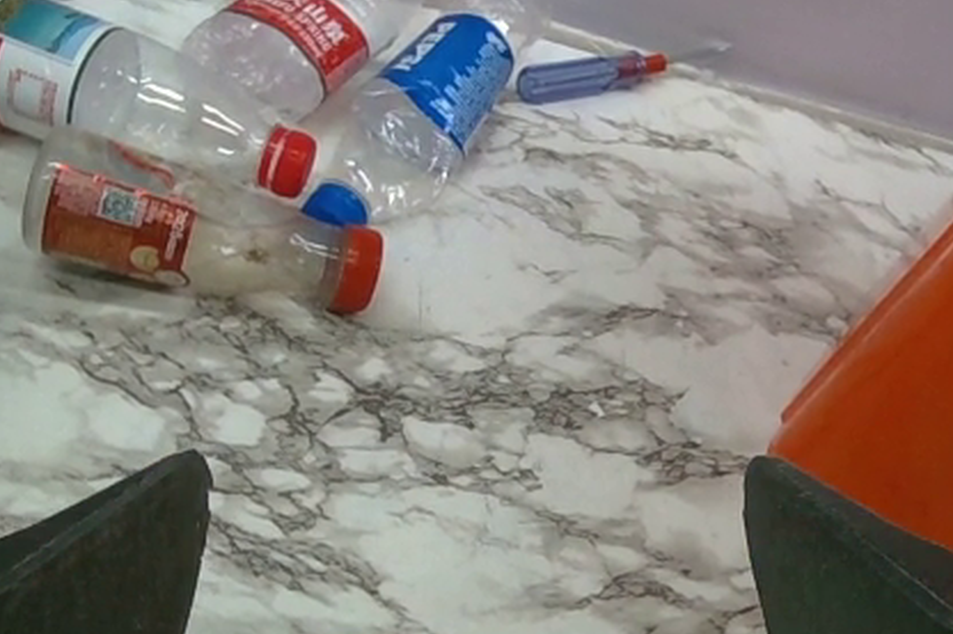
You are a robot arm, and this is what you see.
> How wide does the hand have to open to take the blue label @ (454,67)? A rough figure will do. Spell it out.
fifty-three millimetres
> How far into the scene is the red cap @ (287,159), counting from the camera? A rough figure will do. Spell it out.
four hundred twenty-six millimetres
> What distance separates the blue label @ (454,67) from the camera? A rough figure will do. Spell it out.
four hundred ninety-eight millimetres
